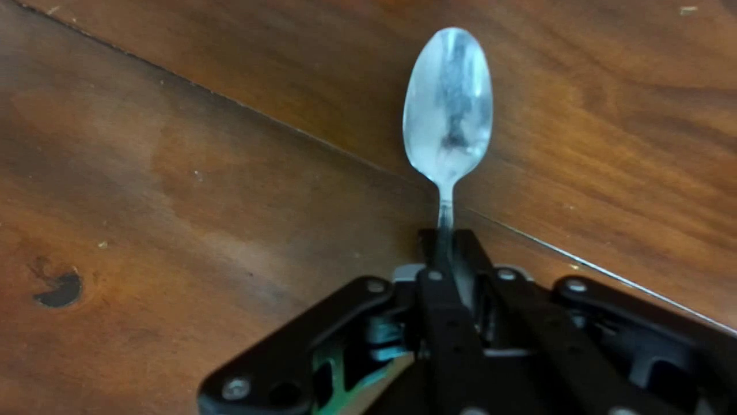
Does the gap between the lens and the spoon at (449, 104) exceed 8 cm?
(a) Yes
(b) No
(a)
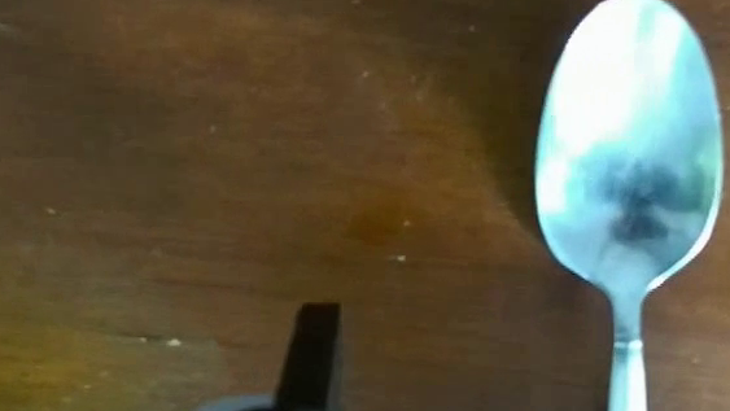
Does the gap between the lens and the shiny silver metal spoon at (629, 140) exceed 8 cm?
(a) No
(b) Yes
(b)
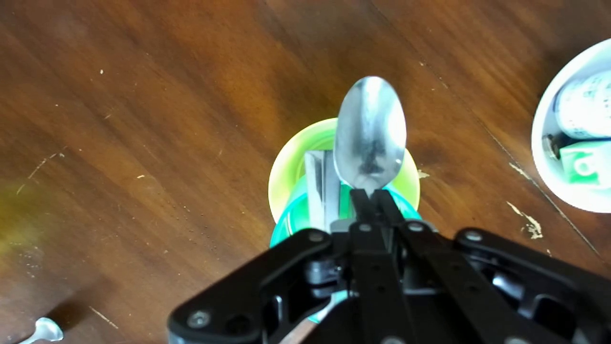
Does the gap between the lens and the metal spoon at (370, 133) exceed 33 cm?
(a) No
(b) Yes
(a)
